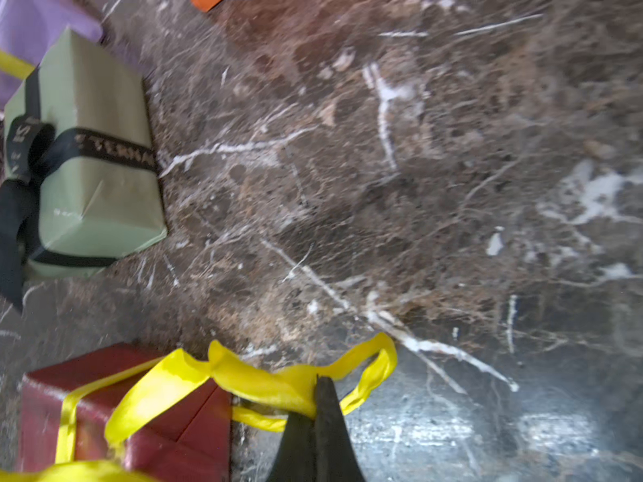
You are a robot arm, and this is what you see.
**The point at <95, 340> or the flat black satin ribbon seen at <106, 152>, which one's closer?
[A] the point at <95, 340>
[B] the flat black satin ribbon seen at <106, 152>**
B

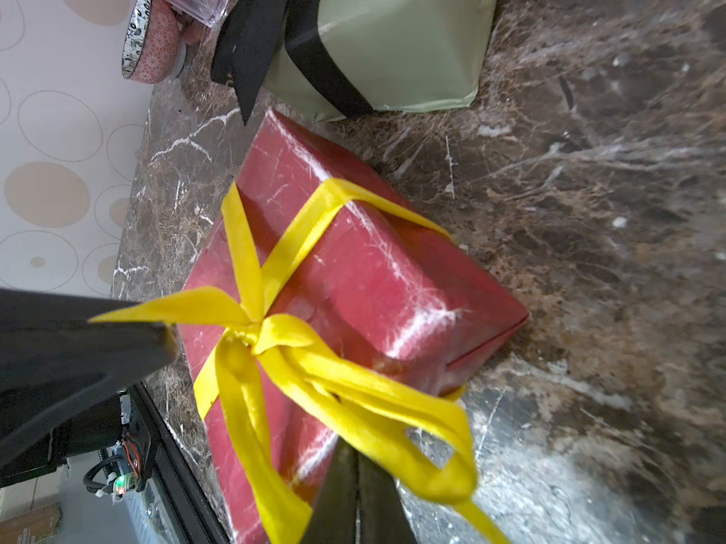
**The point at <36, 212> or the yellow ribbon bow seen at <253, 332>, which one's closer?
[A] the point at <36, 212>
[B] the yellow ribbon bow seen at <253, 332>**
B

